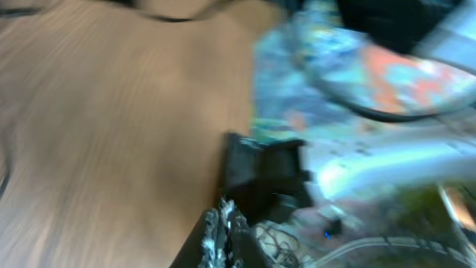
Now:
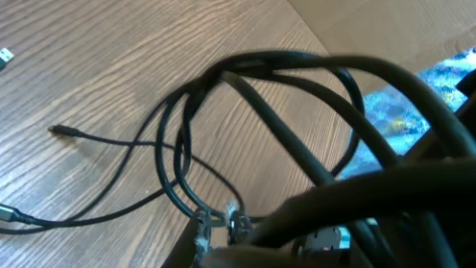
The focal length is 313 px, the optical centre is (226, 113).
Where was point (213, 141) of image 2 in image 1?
[106, 120]
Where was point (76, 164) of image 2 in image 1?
out of view
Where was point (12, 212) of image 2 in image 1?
out of view
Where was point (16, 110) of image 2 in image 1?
out of view
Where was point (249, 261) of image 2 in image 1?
on the gripper
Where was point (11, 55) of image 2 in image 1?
out of view
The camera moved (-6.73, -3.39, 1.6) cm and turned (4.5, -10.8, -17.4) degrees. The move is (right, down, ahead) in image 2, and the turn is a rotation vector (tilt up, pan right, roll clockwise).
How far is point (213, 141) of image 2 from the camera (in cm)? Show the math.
In image 1: (106, 120)
Lens distortion: small
With the camera's turn undone = (106, 120) rotated by (-4.5, 10.8, 17.4) degrees = (169, 118)
Shift in x = 169 - 213 = -44 px
Pixels from centre = 169 - 226 = -57 px
Depth = (focal length * move right - pixels from centre * move ahead) / shift = (313 * (-6.73) - (-57) * 1.6) / (-44) = (-2106.49 - (-91.2)) / (-44) = -2015.29 / (-44) = 45.8 cm
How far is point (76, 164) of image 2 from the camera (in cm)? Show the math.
In image 1: out of view, so can't triangulate
Depth by eye ≈ 32.1 cm
